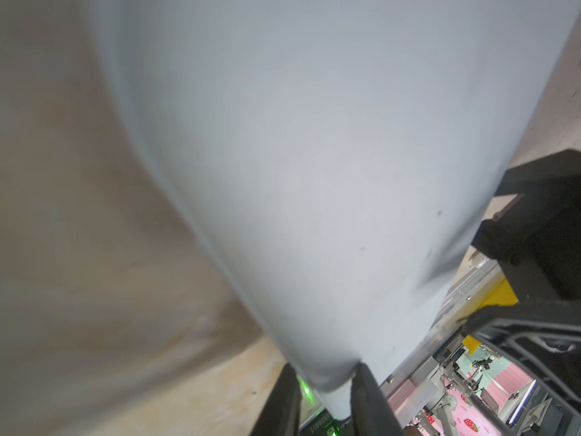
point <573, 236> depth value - 0.107m
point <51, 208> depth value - 0.041m
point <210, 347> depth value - 0.083m
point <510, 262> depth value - 0.132m
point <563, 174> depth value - 0.104m
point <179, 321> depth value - 0.069m
